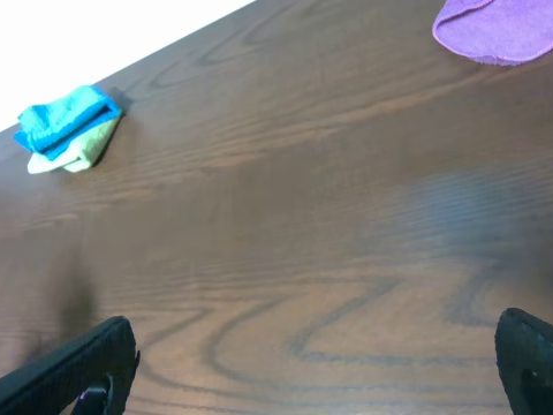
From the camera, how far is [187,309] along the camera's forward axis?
408mm

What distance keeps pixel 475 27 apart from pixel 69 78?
0.795 m

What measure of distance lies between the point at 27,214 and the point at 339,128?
588 mm

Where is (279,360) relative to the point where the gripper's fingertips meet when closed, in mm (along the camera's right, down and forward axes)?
(-4, 99, 234)

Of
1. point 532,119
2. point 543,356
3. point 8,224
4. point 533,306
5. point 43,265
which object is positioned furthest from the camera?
point 8,224

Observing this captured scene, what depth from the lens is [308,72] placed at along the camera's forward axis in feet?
1.590

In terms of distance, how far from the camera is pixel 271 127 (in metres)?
0.471

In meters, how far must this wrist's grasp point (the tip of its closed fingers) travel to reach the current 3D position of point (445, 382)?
0.216

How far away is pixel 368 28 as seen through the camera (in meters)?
0.465

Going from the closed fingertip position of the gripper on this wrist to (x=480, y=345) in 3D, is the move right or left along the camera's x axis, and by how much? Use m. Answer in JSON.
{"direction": "right", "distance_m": 0.138}

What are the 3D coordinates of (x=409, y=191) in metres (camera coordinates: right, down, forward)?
(0.123, -0.014, 0.336)

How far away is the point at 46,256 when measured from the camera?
23.44 inches

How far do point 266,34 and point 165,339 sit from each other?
0.451 meters

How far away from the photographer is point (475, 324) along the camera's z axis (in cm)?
26.2

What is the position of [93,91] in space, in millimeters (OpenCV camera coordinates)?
(-306, -195, 652)

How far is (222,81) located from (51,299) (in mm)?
394

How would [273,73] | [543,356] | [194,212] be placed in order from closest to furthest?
[543,356]
[194,212]
[273,73]

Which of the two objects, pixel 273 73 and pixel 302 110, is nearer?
pixel 302 110

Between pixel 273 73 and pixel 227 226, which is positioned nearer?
pixel 227 226

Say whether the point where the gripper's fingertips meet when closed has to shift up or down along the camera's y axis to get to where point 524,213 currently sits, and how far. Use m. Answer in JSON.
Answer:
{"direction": "up", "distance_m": 0.029}

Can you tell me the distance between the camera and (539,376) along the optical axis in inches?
2.86

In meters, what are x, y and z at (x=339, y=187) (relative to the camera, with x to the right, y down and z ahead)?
(0.065, -0.021, 0.378)

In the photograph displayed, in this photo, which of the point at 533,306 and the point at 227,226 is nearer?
the point at 533,306

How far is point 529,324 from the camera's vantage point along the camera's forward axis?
0.252 ft

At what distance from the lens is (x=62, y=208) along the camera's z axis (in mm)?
638

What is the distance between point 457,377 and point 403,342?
0.044m
